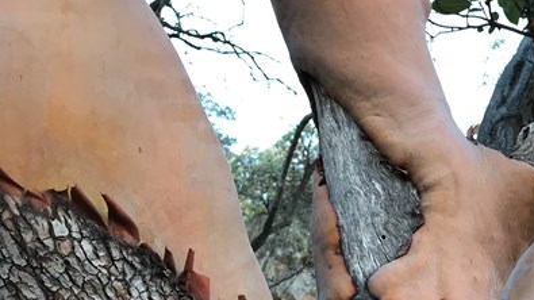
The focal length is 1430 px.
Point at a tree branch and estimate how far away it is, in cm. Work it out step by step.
Pixel: (280, 185)
Opposite edges: (257, 250), (308, 114)
Size in the image = sqrt((308 - 257)**2 + (250 - 114)**2) = 145 px
True size ~ 32.2 cm
Depth = focal length * true size / size in the image = 1430 * 32.2 / 145 = 317.6 cm
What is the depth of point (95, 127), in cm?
110.9
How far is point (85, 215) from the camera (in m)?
1.091
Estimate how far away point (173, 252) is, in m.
1.133
